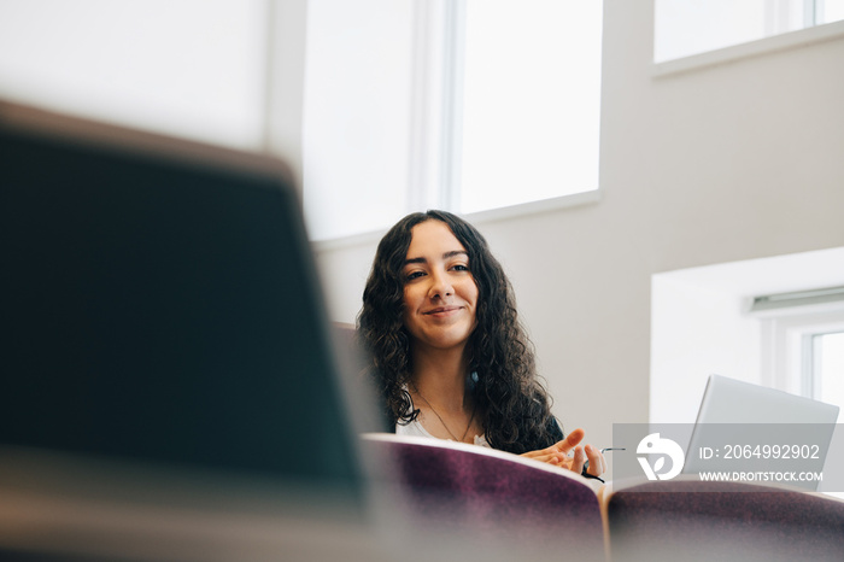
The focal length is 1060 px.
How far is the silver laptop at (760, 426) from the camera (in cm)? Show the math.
Edge pixels: (694, 425), (826, 458)
Physical span ~ 26.9 cm
Span in the image = sqrt((826 - 694)**2 + (458 - 425)**2) = 136 px
Distance = focal length * physical span / span in the image = 1060 * 26.9 / 136 = 209.7 cm
